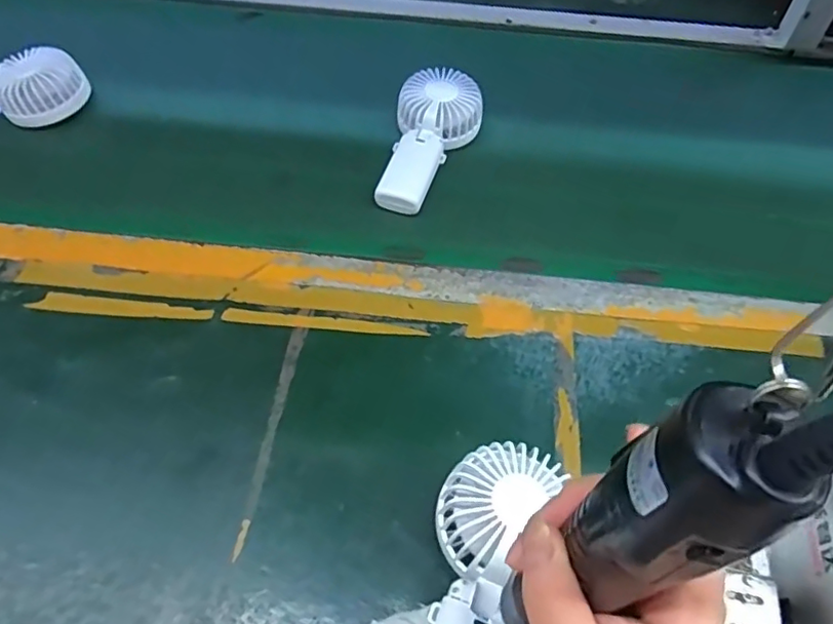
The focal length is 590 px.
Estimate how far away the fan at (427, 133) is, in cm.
59.0
